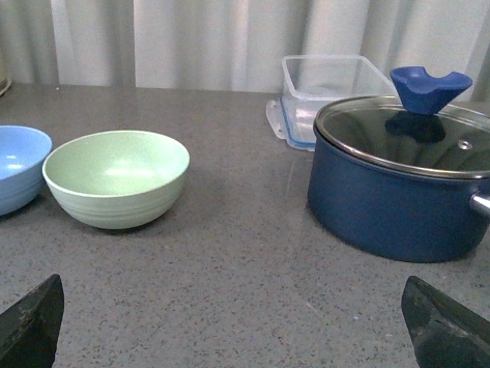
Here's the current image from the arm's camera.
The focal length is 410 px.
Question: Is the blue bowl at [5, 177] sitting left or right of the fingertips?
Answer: Left.

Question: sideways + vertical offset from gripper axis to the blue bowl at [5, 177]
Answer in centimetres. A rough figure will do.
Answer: 17 centimetres to the left, 10 centimetres down.

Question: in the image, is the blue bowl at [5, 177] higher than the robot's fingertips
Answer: Yes.

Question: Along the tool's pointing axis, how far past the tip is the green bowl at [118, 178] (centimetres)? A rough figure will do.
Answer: 31 centimetres.

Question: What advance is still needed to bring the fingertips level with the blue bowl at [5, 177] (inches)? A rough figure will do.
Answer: 9 inches.

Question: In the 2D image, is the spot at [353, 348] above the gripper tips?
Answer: No.

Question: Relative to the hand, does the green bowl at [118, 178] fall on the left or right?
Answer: Left.

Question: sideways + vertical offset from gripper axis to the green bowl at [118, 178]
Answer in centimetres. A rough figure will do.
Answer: 9 centimetres to the left, 13 centimetres down.

